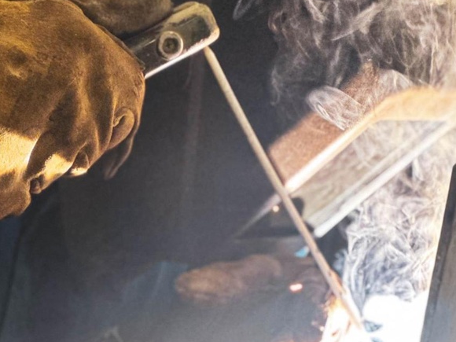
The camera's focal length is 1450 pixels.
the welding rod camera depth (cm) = 100.7
